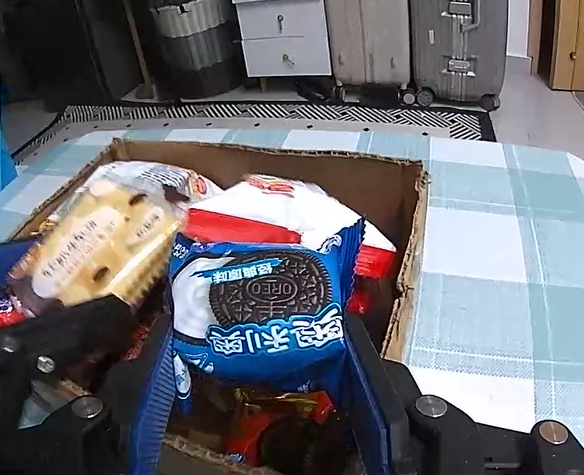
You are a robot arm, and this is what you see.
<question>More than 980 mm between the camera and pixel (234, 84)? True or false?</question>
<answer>true</answer>
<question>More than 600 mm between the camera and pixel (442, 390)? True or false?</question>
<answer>false</answer>
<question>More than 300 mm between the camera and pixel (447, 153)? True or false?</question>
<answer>true</answer>
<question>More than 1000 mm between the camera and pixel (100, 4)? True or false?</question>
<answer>true</answer>
